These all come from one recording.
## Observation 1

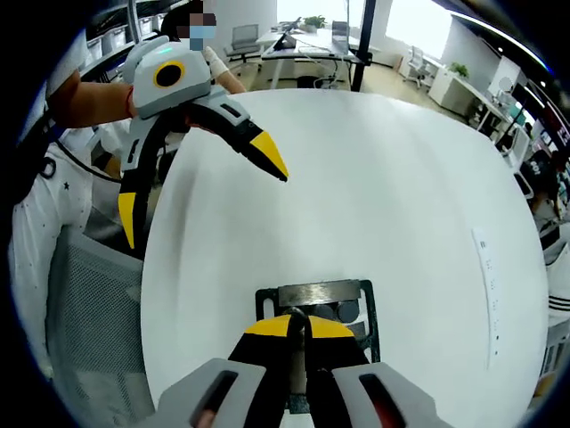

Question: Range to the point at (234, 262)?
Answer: It's roughly 9.0 inches from the lens.

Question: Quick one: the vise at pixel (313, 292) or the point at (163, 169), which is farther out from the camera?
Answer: The point at (163, 169) is further away.

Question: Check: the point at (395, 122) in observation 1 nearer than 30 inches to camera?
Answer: yes

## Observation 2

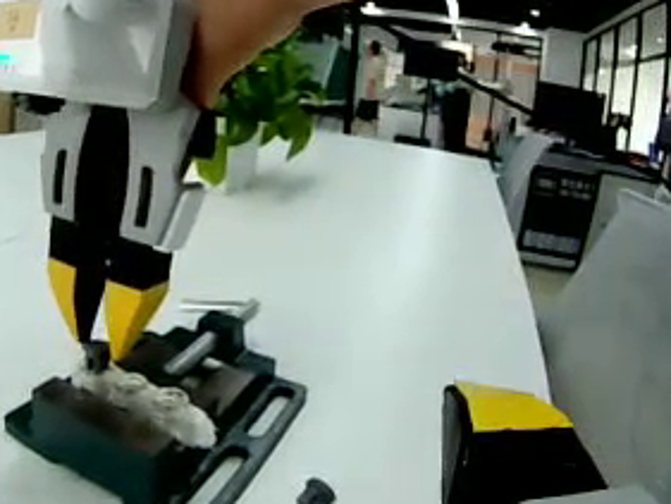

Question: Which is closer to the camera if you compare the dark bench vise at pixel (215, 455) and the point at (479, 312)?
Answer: The dark bench vise at pixel (215, 455).

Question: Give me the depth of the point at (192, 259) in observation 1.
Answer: I'd say 9.0 inches.

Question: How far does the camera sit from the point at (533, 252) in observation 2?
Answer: 122.1 inches.

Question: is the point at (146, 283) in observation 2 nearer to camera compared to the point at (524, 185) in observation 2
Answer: yes

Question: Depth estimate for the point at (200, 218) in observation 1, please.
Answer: 10.1 inches.

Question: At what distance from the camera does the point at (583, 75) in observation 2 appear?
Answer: 241.1 inches from the camera.

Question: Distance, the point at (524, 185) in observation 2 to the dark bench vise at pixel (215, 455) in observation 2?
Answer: I get 112.8 inches.

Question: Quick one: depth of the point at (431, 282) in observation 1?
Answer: About 8.4 inches from the camera.

